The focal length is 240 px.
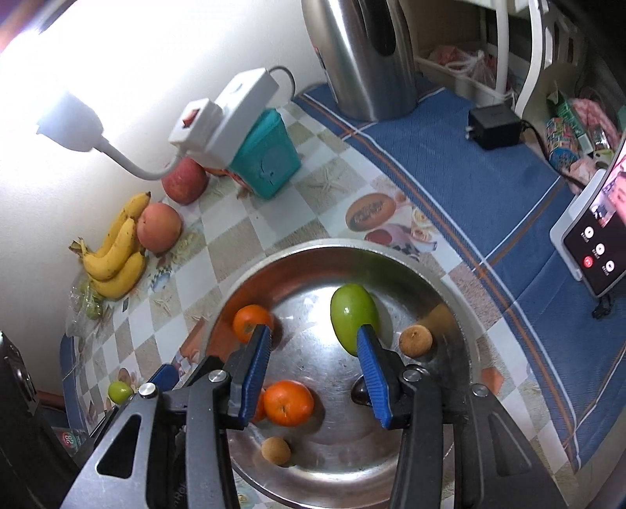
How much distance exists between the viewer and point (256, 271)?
208 millimetres

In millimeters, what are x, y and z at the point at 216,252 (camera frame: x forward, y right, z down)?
(276, -116, -20)

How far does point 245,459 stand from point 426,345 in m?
0.184

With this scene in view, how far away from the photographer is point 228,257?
26.6cm

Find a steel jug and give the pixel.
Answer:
(367, 51)

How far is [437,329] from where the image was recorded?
0.160 meters

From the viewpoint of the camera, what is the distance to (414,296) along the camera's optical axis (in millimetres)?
172

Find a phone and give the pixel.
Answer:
(594,235)

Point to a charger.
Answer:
[494,125]

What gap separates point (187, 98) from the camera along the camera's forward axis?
27.3 cm

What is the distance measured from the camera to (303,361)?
0.200 meters

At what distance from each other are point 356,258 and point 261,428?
0.179m

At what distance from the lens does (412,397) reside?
2.48 inches

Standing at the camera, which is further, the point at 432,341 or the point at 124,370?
the point at 124,370

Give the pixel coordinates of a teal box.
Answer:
(266, 157)

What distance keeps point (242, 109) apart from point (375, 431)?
0.999ft

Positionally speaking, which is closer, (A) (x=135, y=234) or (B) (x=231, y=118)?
(B) (x=231, y=118)

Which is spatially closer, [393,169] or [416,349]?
[416,349]

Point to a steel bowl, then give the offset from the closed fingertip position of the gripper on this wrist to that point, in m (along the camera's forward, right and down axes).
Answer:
[457, 313], offset (0.013, 0.100, -0.006)

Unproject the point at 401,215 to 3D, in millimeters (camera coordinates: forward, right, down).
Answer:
(213, 85, -51)

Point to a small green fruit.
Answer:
[119, 392]

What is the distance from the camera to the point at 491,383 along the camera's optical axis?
0.449 feet

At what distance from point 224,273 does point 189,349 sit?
0.101 meters
